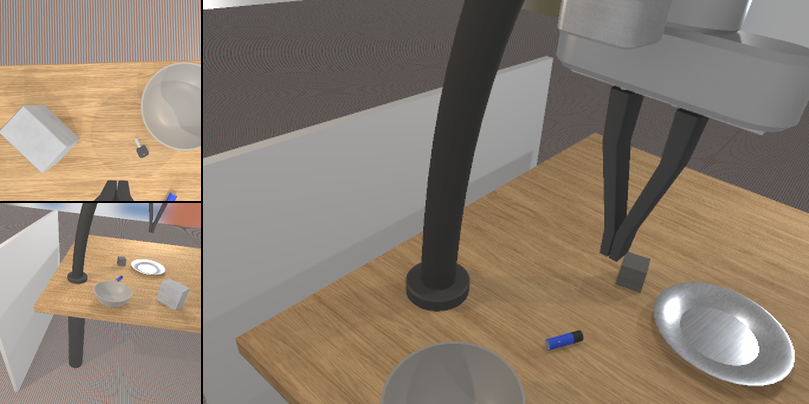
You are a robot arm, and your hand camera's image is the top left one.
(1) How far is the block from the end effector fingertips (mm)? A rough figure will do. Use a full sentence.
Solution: The block is located 220 millimetres from the end effector's fingertips.
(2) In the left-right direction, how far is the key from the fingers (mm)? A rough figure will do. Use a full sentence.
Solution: Measured sideways from the fingers, the position of the key is 27 millimetres to the right.
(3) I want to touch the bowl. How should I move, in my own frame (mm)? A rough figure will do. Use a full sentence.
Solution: In the tool frame, the bowl is offset from the fingertips by 108 millimetres to the right, 50 millimetres up and 261 millimetres forward.
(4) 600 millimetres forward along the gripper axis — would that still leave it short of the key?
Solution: nope
